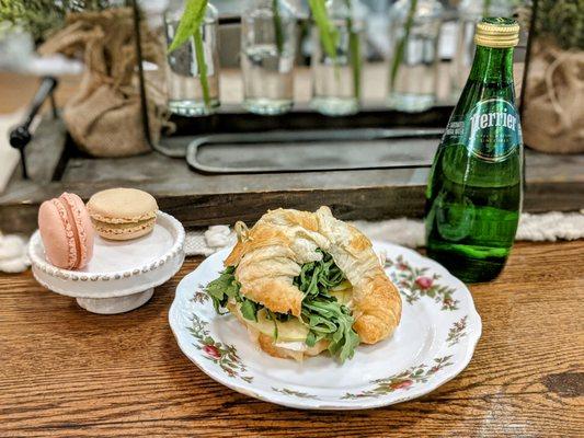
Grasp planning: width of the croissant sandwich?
Somewhere near 0.123 m.

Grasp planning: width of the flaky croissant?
Somewhere near 0.120 m.

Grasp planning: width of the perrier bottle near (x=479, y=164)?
Somewhere near 0.065 m.

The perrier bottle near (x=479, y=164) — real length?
Around 0.199 m long.

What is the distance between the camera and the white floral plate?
I'd estimate 0.739 m.

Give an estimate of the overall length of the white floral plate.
close to 0.204 m

